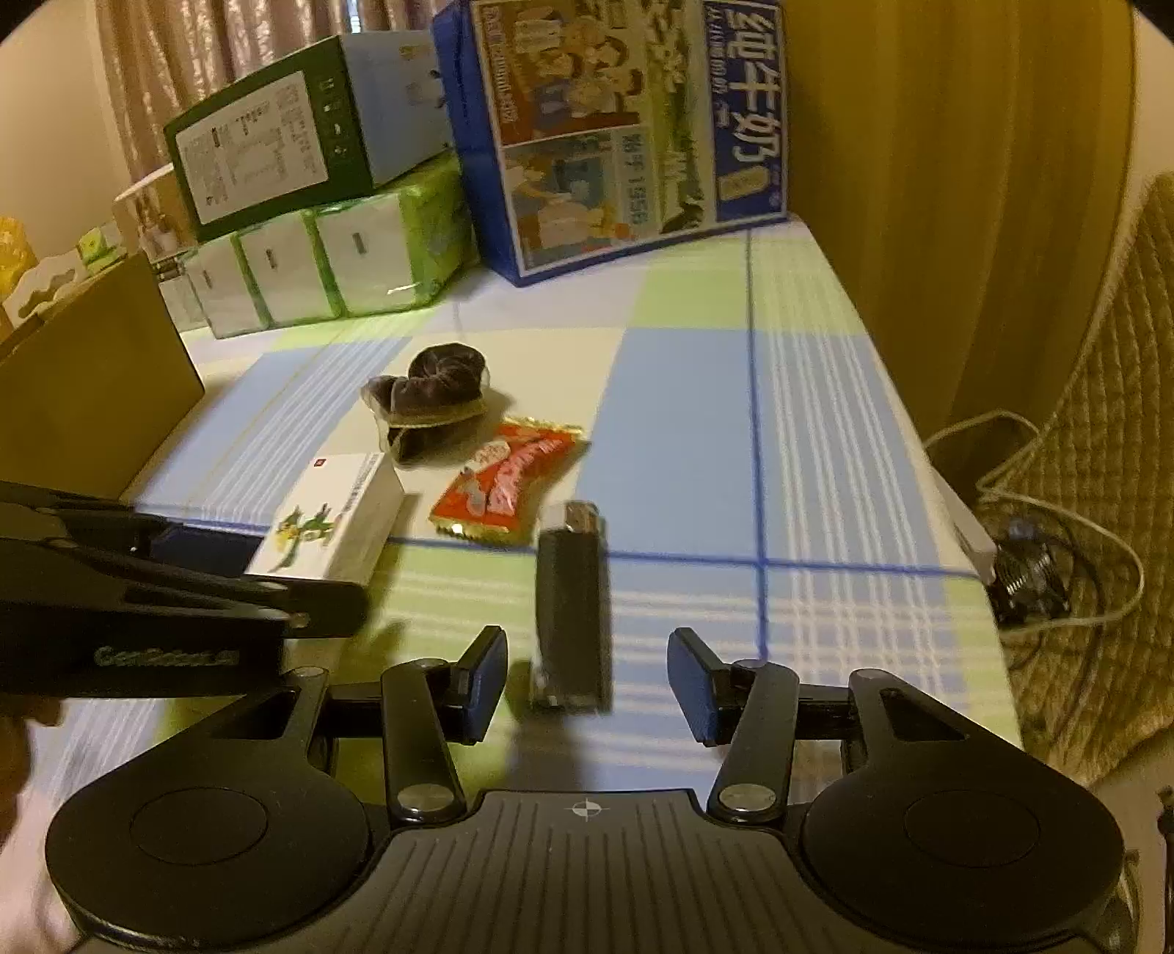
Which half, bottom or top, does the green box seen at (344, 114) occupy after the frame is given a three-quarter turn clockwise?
bottom
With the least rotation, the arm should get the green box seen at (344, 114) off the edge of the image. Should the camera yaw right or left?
right
